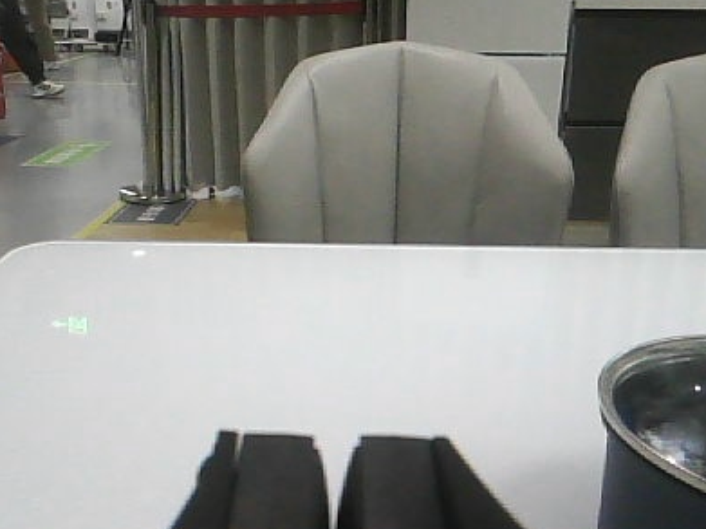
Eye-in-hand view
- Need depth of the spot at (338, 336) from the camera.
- 68.5 cm
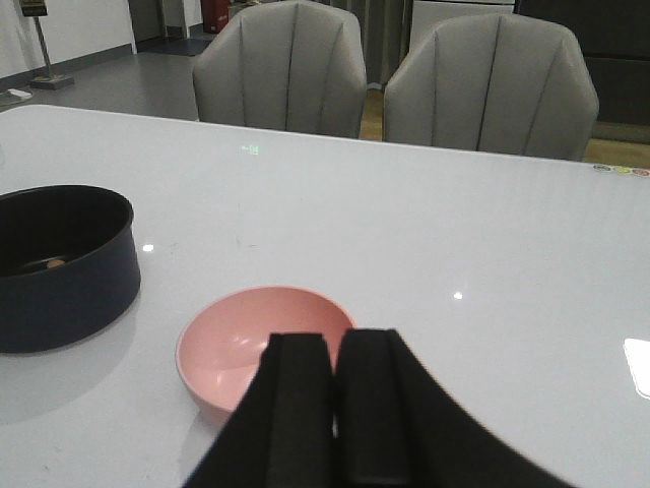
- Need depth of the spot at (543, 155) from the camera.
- 117.6 cm
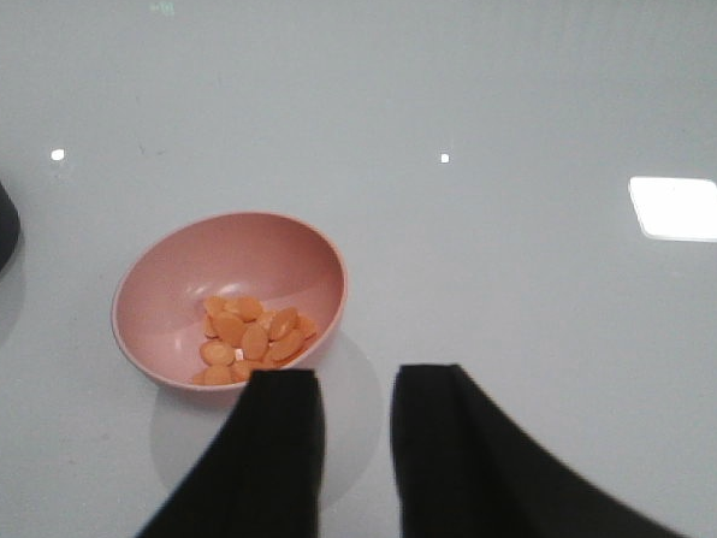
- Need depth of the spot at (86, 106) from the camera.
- 59.5 cm
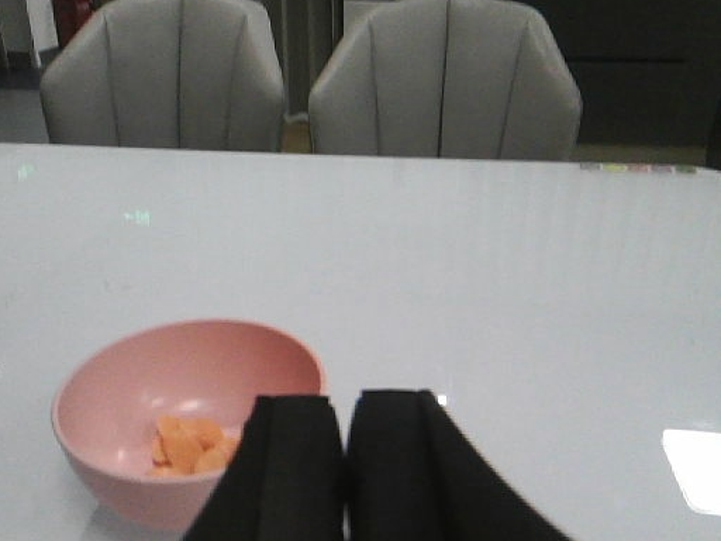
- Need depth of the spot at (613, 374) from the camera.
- 47.1 cm
